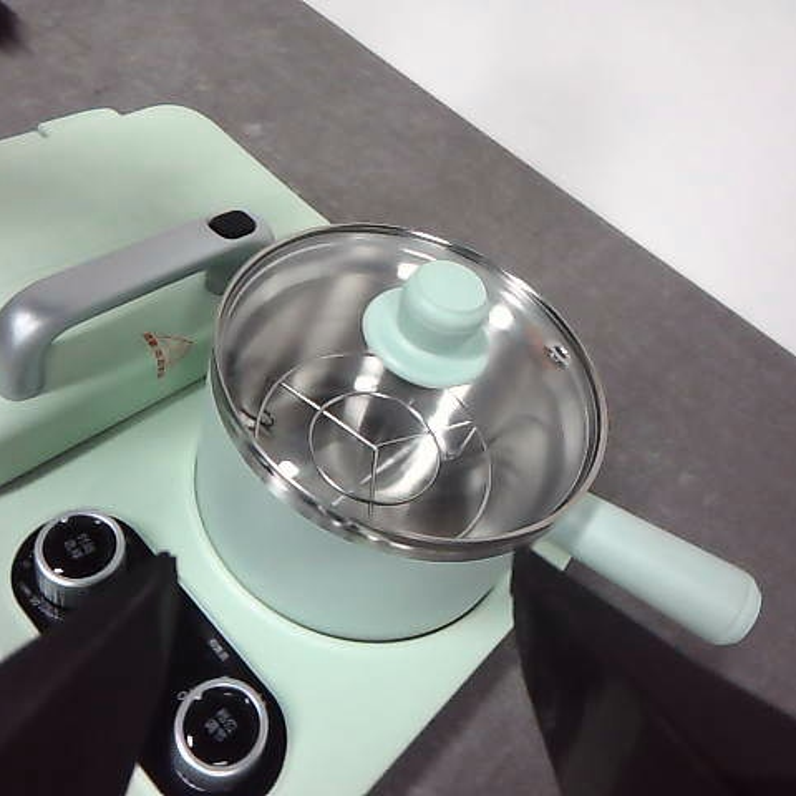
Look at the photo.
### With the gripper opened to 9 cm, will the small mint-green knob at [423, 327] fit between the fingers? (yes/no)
yes

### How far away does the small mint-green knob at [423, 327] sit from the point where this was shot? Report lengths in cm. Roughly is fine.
26 cm

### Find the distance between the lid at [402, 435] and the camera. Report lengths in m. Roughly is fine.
0.34 m

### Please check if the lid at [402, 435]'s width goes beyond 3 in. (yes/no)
yes

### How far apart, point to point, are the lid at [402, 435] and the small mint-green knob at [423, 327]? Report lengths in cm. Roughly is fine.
10 cm

